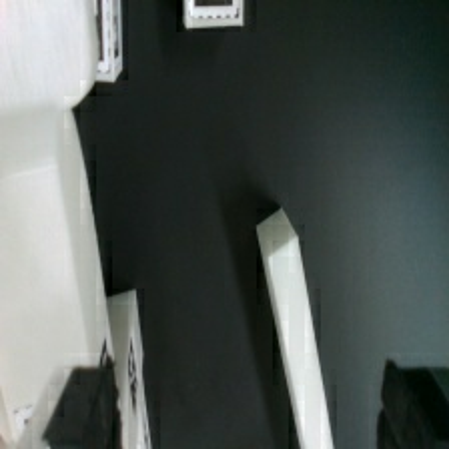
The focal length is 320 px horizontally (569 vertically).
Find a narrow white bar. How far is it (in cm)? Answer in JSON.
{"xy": [291, 331], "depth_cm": 21.4}
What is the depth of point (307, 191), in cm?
23.1
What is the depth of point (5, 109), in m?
0.105
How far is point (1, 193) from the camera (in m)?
0.099
